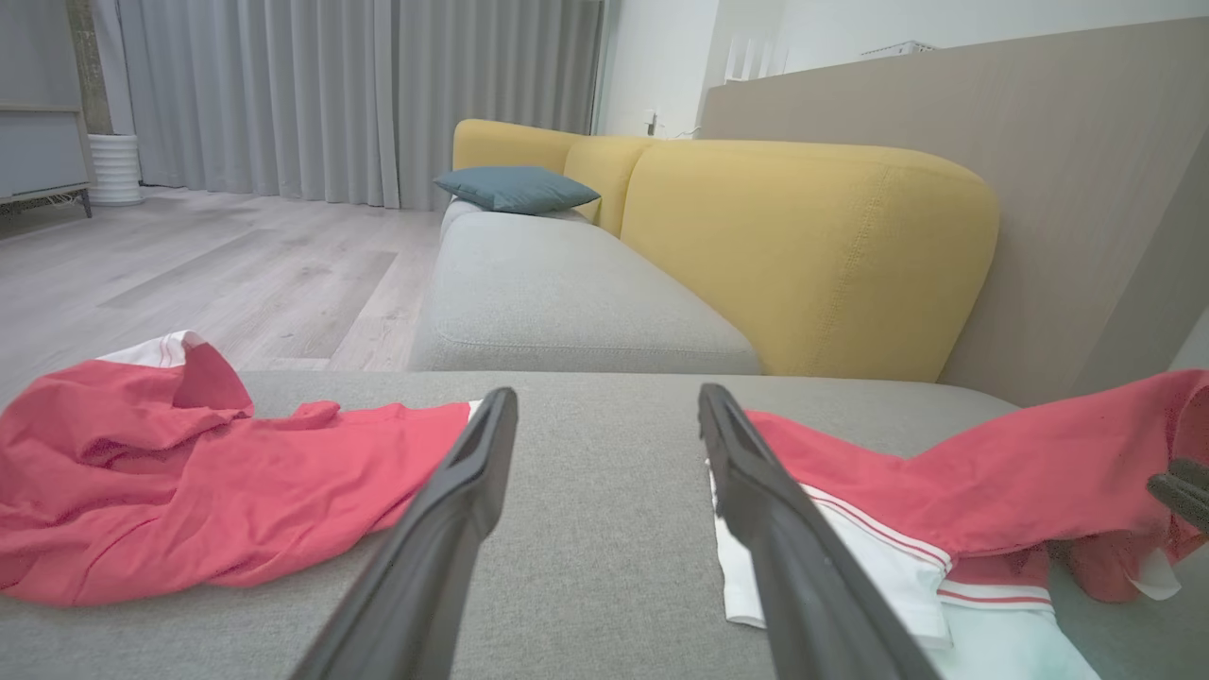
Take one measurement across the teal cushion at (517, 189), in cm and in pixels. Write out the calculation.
Actual size ≈ 64.4 cm
Edge pixels: (435, 184), (600, 195)
Apparent size = √((600 − 435)² + (195 − 184)²) = 165 px
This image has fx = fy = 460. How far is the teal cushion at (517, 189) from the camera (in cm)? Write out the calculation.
Depth = focal length × actual size ÷ apparent size = 460 × 64.4 ÷ 165 = 179.5 cm
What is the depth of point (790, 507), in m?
0.07
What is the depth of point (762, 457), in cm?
8.1
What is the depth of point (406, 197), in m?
3.40
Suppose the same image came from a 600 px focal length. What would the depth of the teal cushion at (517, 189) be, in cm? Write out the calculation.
Depth = focal length × actual size ÷ apparent size = 600 × 64.4 ÷ 165 = 234.2 cm
